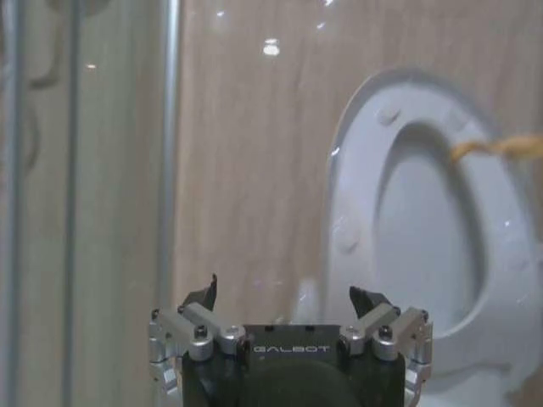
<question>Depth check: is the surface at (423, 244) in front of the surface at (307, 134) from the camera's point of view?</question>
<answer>yes</answer>
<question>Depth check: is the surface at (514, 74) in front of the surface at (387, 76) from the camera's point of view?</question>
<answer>no</answer>
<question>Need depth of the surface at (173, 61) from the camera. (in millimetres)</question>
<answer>about 776 mm</answer>
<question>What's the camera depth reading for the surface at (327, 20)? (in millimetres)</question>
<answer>about 825 mm</answer>
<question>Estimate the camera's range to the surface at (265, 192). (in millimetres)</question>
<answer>about 832 mm</answer>
